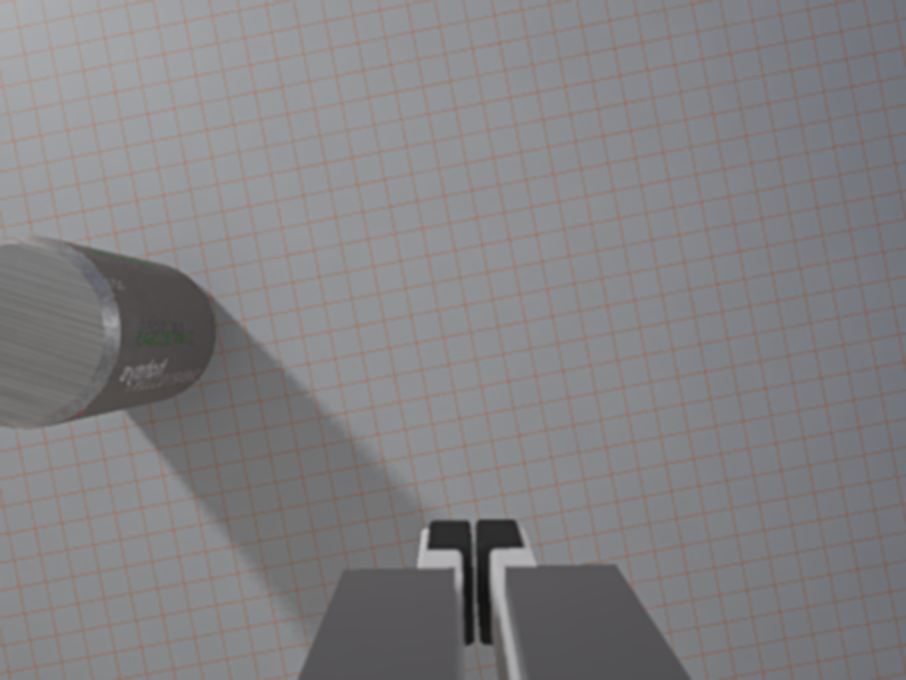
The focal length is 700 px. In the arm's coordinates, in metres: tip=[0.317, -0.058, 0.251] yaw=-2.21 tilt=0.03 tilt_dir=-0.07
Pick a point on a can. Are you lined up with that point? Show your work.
Can: at (94, 332)
Going straight down, the gripper lands at: (468, 428)
Error right in the picture ≈ -0.139 m
Error up in the picture ≈ 0.053 m
Picture right, in the arm's axes = (cos(yaw), sin(yaw)) = (cos(-2.21), sin(-2.21)) = (-0.597, -0.803)
Picture up, in the arm's axes = (-sin(yaw), cos(yaw)) = (0.803, -0.597)
Move = error right × picture right + error up × picture up = -0.139 × (-0.597, -0.803) + 0.053 × (0.803, -0.597) = (0.126, 0.080) m
Target = tip + move = (0.317, -0.058) + (0.126, 0.080) = (0.443, 0.022) m
Length of the move = √(0.126² + 0.080²) = 0.149 m
Lined up (within 0.02 m)? 0.149 ≥ 0.02, so no
